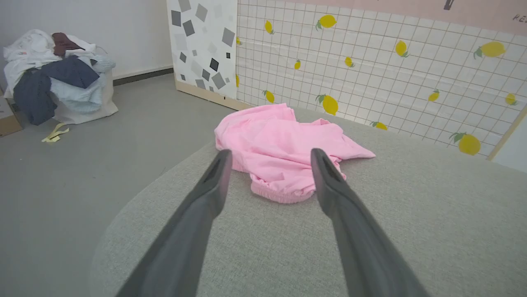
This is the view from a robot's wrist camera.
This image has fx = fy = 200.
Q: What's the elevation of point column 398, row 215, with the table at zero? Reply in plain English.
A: It's 0.0 centimeters up.
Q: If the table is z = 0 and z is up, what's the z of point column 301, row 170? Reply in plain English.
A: Its height is 3.6 centimeters.
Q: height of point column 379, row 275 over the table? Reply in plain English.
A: It's 16.0 centimeters up.
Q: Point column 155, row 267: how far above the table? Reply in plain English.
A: It's 15.6 centimeters up.
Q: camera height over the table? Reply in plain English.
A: It's 21.5 centimeters up.
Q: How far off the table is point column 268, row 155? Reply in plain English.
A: Its height is 4.3 centimeters.
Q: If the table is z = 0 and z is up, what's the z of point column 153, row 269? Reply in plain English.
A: It's 15.6 centimeters up.
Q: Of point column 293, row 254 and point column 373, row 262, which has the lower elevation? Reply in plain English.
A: Point column 293, row 254 is lower.
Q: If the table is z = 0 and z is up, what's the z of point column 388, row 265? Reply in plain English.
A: It's 16.0 centimeters up.
